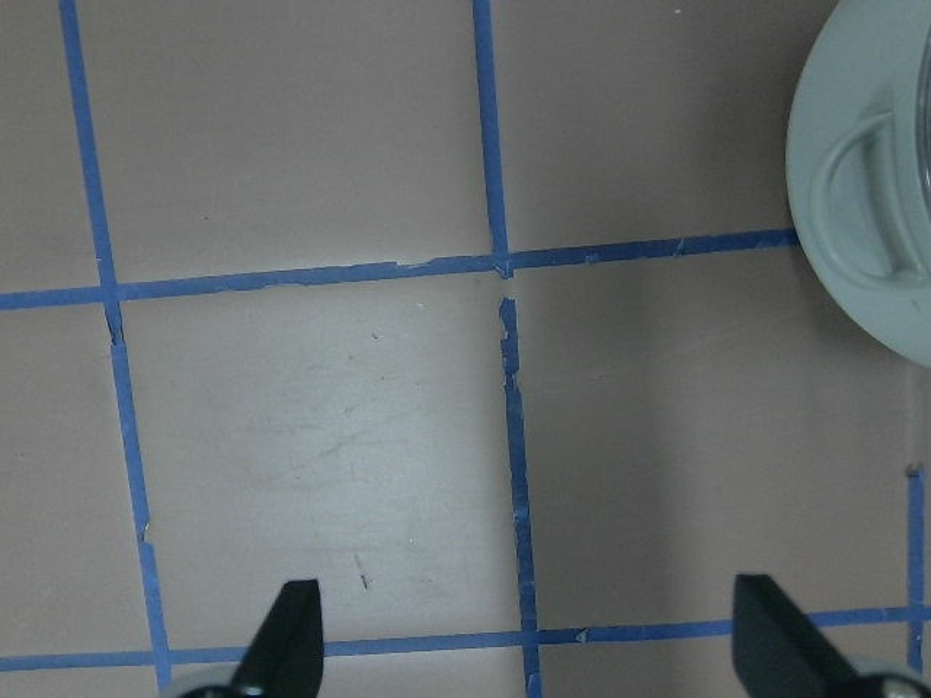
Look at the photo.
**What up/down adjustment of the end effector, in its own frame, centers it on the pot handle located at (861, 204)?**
up 10.5 centimetres

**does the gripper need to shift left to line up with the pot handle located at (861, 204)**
nope

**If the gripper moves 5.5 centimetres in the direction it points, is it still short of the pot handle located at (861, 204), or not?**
yep

